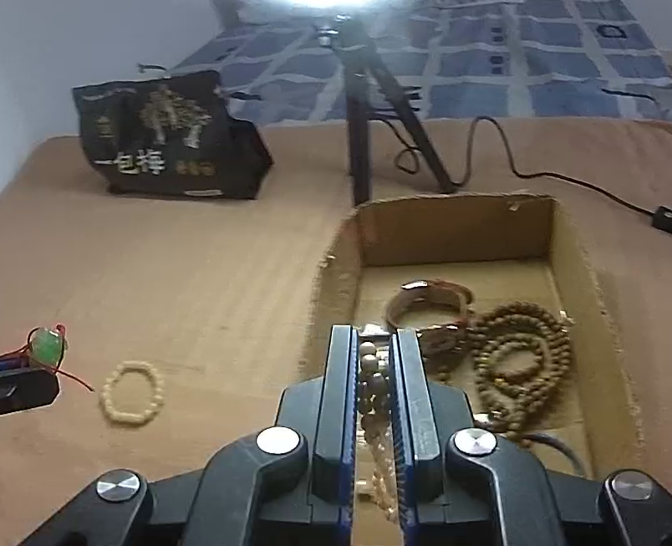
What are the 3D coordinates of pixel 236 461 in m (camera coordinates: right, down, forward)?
(-0.016, 0.031, 0.079)

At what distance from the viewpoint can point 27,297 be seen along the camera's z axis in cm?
48.9

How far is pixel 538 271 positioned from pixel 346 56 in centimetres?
23.6

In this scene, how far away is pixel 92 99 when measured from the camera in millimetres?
542

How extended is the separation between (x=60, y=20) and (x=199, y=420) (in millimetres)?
768

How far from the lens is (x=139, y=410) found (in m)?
0.362

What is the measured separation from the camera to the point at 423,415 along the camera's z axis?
90mm

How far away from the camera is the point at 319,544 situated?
0.237ft

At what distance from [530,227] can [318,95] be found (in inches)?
18.85

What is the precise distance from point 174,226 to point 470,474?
0.508m

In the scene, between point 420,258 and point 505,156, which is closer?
point 420,258

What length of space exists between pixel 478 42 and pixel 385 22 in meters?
0.252

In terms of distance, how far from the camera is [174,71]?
41.43 inches

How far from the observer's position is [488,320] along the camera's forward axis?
0.352 metres

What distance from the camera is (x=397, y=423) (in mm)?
94

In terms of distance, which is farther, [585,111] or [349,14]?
[585,111]

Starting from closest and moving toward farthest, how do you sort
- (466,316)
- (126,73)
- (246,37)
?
(466,316)
(126,73)
(246,37)

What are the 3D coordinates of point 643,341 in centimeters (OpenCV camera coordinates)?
(22.0, 5.6, 32.3)

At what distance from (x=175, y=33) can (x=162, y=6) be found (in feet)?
0.253

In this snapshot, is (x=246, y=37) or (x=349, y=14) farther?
(x=246, y=37)

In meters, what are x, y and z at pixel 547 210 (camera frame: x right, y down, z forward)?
(0.161, -0.045, 0.367)

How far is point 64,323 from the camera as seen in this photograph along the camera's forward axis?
1.477 feet

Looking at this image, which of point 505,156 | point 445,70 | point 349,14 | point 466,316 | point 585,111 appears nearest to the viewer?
point 466,316
